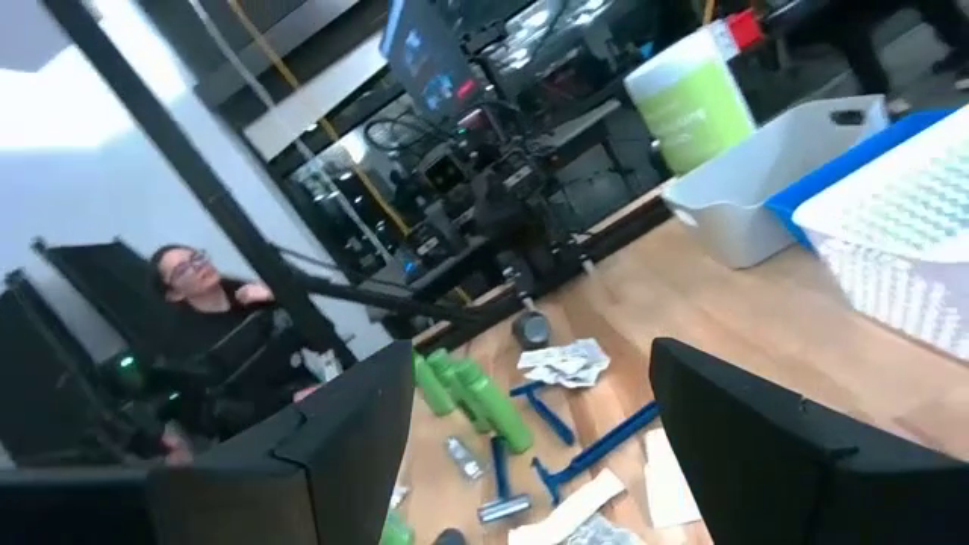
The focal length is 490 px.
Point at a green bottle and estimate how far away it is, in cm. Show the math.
Location: (506, 421)
Endpoints: (463, 362), (528, 448)
Apparent span = sqrt((528 - 463)^2 + (448 - 362)^2) = 108 px
Physical span ≈ 10.0 cm
Depth = focal length * physical span / apparent span = 490 * 10.0 / 108 = 45.4 cm
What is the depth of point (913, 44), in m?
2.685
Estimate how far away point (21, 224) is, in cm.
172.1
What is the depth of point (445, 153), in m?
0.617
